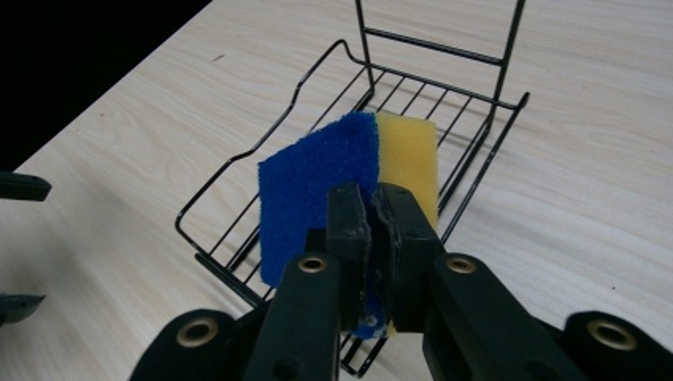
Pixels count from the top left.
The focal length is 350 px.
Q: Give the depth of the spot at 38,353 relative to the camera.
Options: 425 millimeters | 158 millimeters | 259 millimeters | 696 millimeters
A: 259 millimeters
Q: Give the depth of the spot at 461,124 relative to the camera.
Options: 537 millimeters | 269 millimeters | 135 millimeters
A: 269 millimeters
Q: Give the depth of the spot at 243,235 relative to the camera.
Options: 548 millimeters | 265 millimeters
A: 265 millimeters
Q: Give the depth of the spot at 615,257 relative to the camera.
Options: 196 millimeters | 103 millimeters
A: 196 millimeters
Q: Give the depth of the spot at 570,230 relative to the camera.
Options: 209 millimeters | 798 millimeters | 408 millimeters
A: 209 millimeters
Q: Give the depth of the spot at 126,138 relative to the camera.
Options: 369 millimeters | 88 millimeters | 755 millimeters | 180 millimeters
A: 369 millimeters
